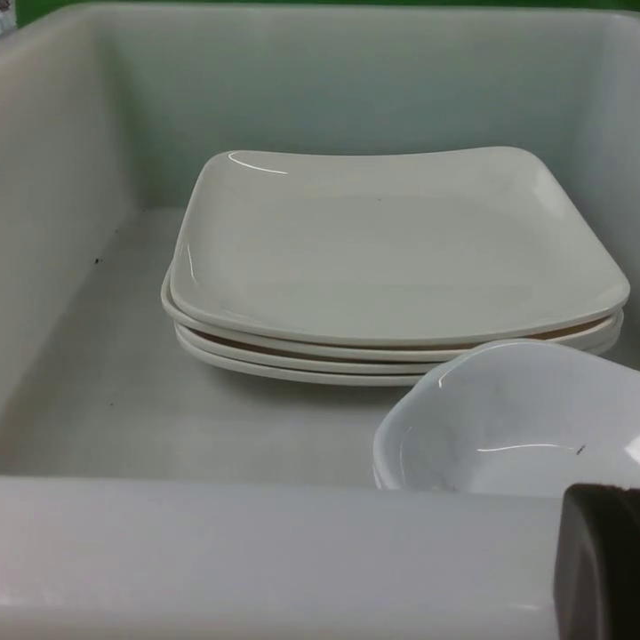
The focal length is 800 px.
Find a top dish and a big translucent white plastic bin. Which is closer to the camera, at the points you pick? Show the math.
Top dish: pixel (396, 249), depth: about 47.3 cm
Big translucent white plastic bin: pixel (318, 543), depth: about 13.1 cm
Compare the depths: 13.1 < 47.3
Answer: big translucent white plastic bin
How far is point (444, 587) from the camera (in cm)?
12.4
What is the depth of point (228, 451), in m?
0.366
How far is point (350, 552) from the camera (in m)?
0.129
